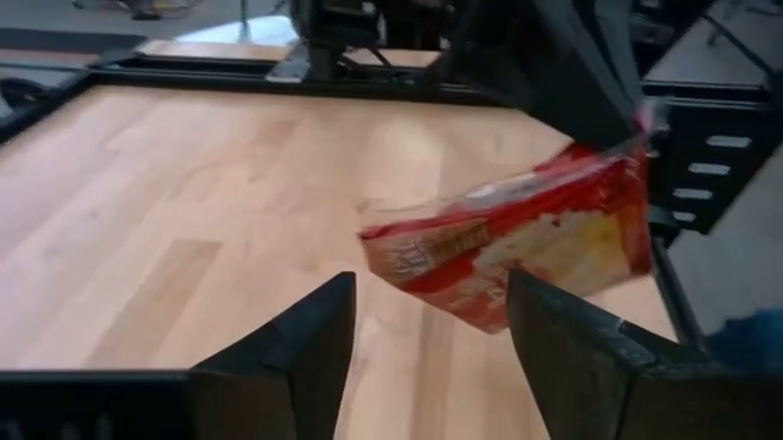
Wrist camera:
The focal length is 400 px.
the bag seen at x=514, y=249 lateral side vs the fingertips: Right
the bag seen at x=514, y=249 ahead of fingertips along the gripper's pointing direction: 4.7 centimeters
